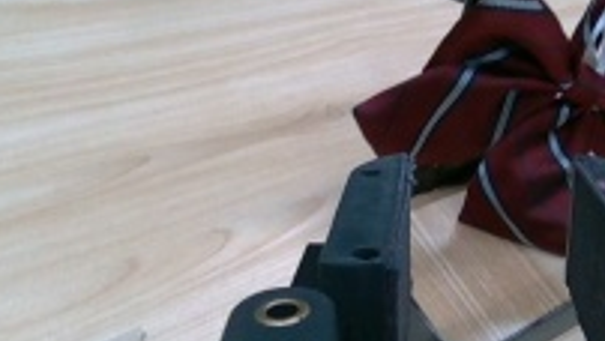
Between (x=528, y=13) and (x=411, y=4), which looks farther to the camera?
(x=411, y=4)

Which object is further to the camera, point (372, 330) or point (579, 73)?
point (579, 73)

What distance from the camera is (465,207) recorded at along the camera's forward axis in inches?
12.08

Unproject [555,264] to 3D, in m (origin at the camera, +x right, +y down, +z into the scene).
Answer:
(0.122, 0.046, 0.298)

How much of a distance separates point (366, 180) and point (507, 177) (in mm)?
203

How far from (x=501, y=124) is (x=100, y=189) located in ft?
0.64

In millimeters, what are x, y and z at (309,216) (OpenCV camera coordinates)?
(5, 23, 329)

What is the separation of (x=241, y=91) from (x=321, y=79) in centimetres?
5.0

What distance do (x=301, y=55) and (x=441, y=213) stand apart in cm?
15.6

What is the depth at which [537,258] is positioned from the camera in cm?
30.0

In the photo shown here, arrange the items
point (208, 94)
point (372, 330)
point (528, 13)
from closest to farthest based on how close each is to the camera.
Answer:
point (372, 330) < point (528, 13) < point (208, 94)

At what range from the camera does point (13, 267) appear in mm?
305

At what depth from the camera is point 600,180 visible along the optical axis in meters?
0.09

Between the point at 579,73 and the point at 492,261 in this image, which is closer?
the point at 579,73

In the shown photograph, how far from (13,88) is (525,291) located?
11.50 inches

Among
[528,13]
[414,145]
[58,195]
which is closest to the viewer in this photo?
[528,13]

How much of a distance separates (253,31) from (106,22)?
89 mm

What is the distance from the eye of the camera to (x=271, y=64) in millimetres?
414

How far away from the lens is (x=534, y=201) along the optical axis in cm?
28.5

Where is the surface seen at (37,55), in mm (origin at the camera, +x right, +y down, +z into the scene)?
(-148, -66, 408)

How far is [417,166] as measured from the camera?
313mm

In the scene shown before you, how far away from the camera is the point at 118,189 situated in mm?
338

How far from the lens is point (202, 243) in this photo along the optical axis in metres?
0.32
